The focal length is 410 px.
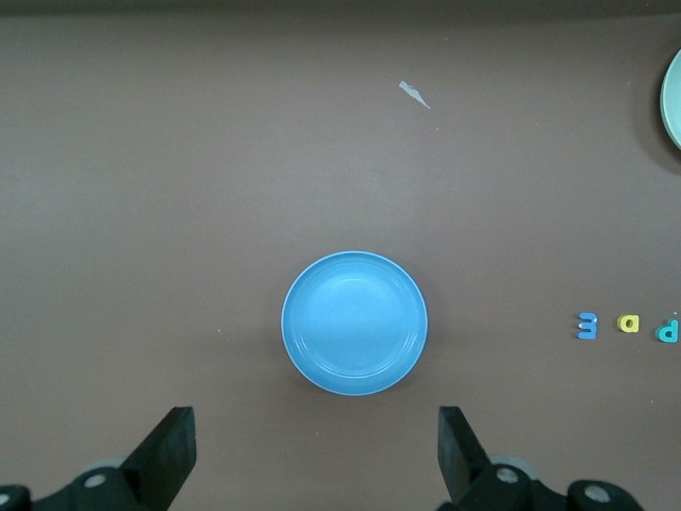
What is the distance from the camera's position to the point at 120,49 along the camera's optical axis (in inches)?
22.77

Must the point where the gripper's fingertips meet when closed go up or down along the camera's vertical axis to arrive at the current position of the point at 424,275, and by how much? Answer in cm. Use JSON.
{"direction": "up", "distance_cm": 4.1}

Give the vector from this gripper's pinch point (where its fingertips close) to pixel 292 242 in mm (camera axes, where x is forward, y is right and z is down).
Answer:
(417, -62, -88)

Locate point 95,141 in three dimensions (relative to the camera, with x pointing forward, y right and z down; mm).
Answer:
(584, -355, -170)

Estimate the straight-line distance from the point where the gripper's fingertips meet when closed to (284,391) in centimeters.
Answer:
44.7

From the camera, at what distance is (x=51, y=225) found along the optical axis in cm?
58.9

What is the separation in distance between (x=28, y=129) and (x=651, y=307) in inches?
36.10

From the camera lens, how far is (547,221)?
1.870 feet

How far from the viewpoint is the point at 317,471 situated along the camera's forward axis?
0.59 meters

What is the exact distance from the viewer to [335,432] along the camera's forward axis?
587mm

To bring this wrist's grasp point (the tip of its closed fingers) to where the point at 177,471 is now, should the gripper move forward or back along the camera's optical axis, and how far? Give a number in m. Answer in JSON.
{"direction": "back", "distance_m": 0.029}

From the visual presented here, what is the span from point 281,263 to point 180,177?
0.618 feet

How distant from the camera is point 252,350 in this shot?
0.59m

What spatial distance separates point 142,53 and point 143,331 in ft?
1.29

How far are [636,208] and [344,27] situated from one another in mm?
477

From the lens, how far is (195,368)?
590 mm

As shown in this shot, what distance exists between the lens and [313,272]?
566 mm

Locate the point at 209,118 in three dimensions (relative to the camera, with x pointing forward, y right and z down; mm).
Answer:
(578, -190, -199)

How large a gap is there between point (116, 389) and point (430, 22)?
26.94 inches

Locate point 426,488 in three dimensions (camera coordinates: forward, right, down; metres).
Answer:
(0.585, 0.118, 0.326)

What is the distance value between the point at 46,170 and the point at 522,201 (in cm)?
67.8

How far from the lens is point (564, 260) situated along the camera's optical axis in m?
0.57
